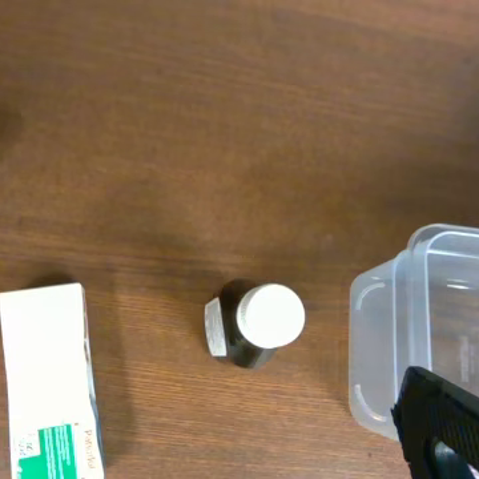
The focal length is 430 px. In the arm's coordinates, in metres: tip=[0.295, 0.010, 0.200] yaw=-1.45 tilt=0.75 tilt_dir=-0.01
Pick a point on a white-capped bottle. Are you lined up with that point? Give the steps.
White-capped bottle: pixel (252, 323)
Where the gripper would land if it went straight down: (153, 376)
Offset right in the image ≈ 0.041 m
Offset up in the image ≈ 0.026 m
Image right, in the arm's axes = (cos(yaw), sin(yaw)) = (cos(-1.45), sin(-1.45)) = (0.121, -0.993)
Image up, in the arm's axes = (-sin(yaw), cos(yaw)) = (0.993, 0.121)
Move = offset right × image right + offset up × image up = 0.041 × (0.121, -0.993) + 0.026 × (0.993, 0.121) = (0.031, -0.038) m
Goal = tip + move = (0.295, 0.010) + (0.031, -0.038) = (0.326, -0.028) m
Length of the move = √(0.031² + (-0.038)²) = 0.049 m
Lined up (within 0.02 m)? 0.049 ≥ 0.02, so no
